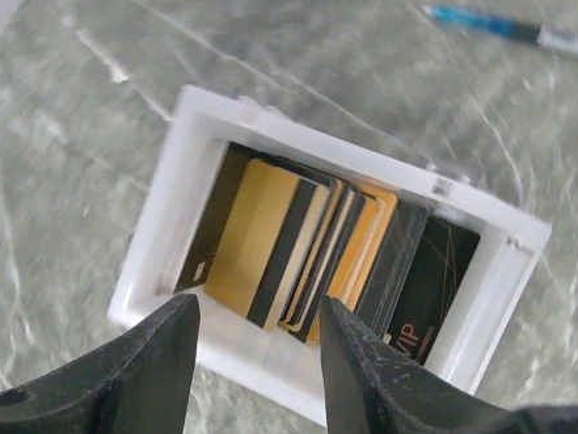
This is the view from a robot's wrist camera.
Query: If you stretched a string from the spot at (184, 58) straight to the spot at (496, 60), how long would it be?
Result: Looks like 181 mm.
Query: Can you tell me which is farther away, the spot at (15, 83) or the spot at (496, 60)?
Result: The spot at (15, 83) is the farther one.
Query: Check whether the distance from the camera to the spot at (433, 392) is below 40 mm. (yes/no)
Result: no
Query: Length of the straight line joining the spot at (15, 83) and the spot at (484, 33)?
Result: Roughly 300 mm in a straight line.
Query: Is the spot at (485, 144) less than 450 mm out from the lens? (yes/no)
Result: yes
